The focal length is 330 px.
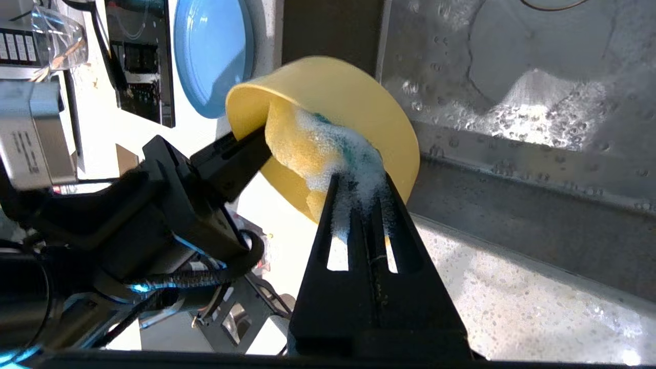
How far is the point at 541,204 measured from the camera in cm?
37.7

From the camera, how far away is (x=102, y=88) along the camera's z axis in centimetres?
86.4

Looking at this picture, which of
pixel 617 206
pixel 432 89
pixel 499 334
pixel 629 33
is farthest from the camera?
pixel 432 89

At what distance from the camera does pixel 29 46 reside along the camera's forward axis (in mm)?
946

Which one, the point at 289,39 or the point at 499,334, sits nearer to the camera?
the point at 499,334

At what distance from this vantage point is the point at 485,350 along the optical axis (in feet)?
0.97

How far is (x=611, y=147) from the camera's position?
0.35 meters

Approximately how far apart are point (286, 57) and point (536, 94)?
12.15 inches

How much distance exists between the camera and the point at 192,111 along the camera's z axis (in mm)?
574

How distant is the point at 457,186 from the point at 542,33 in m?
0.20

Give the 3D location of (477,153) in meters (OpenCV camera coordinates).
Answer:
(0.205, -0.047, 0.453)

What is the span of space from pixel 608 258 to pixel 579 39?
0.763 ft

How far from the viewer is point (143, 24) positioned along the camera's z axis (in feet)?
2.07

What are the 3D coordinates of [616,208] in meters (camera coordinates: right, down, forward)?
(0.324, 0.024, 0.368)

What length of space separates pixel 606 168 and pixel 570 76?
0.359 feet

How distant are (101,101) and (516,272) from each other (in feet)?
3.46

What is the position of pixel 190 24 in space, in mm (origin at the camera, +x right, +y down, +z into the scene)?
(-216, -253, 508)

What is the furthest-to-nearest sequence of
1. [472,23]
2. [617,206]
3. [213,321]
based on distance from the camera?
[213,321]
[472,23]
[617,206]

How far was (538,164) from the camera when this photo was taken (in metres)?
0.41

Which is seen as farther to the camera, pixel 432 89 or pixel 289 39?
pixel 432 89

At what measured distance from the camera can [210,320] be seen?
0.61m

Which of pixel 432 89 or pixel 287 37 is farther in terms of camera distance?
pixel 432 89

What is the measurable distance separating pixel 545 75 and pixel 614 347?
0.29 m
